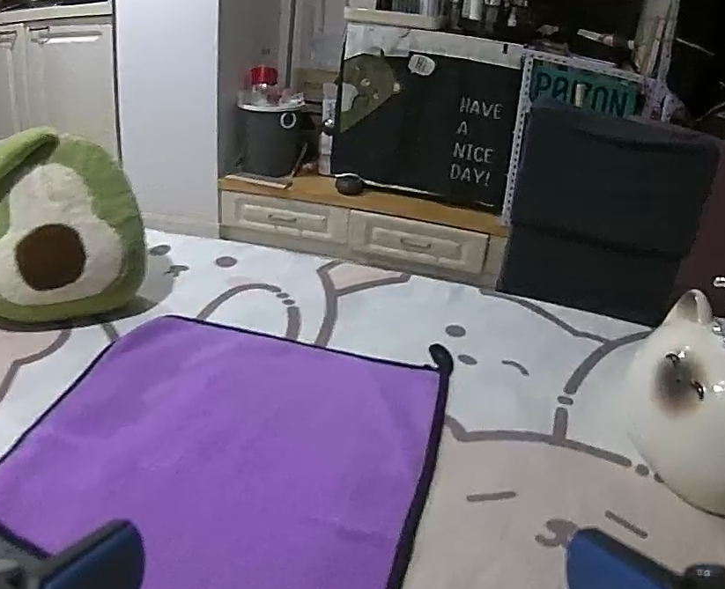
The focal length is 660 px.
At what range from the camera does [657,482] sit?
1.498 ft

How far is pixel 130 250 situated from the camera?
59.2 cm

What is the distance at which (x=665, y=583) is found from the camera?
0.09 meters

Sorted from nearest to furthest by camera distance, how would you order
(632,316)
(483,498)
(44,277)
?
1. (483,498)
2. (44,277)
3. (632,316)

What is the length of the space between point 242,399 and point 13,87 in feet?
8.36

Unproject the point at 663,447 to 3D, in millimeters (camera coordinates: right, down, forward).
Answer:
(228, 110, 447)

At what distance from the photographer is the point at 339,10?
2.43 meters

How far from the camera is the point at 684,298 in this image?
492 mm

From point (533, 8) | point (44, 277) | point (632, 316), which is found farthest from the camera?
point (533, 8)

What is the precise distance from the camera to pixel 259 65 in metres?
2.43

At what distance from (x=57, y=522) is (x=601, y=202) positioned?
1111 millimetres

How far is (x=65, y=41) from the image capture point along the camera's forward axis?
2255 mm

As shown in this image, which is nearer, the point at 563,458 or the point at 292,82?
the point at 563,458

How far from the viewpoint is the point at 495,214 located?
7.369 feet

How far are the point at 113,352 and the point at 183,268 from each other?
0.17 meters

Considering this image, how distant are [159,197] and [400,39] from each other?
1108 mm

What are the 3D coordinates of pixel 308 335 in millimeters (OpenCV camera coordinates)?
(-49, 37, 596)

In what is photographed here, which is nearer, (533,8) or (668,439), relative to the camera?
(668,439)

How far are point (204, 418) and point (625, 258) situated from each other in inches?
40.39

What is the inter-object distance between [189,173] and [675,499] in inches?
87.76

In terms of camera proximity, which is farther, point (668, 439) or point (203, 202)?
point (203, 202)

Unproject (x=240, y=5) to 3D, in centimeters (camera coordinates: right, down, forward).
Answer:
(-43.2, -106.0, 219.4)

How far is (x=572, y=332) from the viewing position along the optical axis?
0.64 meters
